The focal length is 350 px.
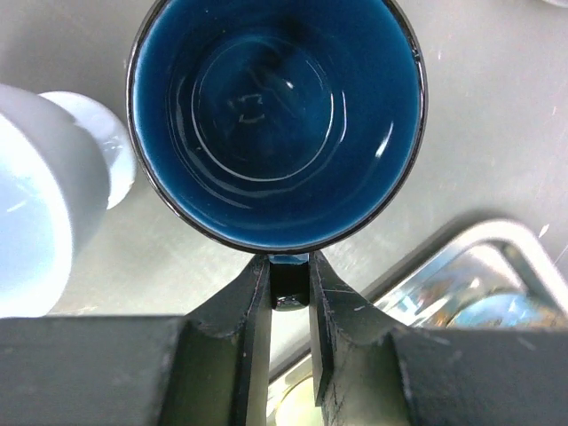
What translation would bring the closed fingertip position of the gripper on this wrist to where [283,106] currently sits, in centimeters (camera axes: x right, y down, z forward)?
(-0.3, -6.6, 0.3)

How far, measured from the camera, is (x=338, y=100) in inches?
5.49

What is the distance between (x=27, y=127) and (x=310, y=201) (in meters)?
0.094

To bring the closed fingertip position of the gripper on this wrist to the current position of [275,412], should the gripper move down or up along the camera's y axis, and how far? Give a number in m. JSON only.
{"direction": "down", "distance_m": 0.121}

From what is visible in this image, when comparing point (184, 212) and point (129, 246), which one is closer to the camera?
point (184, 212)

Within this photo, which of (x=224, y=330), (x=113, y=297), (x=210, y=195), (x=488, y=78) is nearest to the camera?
(x=224, y=330)

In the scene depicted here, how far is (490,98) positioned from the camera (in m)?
0.195

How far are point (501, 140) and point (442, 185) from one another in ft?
0.140

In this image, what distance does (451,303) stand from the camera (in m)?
0.239

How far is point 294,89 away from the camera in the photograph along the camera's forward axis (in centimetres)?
14.9

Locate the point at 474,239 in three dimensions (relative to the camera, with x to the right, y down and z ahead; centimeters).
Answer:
(11.5, 1.6, 21.3)

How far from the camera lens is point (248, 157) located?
0.508 feet

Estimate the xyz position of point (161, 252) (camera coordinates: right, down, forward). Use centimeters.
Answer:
(-7.6, 2.3, 20.7)

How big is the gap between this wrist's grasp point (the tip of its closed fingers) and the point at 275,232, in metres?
0.028

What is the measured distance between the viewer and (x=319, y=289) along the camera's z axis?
0.098 m

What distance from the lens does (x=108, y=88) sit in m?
0.175

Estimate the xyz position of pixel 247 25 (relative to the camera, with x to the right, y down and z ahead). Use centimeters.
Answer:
(-1.5, -7.0, 12.7)

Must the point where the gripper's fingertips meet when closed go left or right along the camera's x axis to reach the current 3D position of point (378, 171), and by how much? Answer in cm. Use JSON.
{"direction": "right", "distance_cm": 3.1}

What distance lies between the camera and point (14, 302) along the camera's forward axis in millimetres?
109

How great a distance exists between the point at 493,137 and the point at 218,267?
0.599ft

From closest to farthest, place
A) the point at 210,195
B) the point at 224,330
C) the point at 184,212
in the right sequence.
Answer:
1. the point at 224,330
2. the point at 184,212
3. the point at 210,195

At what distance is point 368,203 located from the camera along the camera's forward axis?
0.121 meters

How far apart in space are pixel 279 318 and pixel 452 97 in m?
0.170

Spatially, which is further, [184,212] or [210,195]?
[210,195]

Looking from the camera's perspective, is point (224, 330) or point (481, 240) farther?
point (481, 240)

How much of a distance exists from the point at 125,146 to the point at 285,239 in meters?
0.112
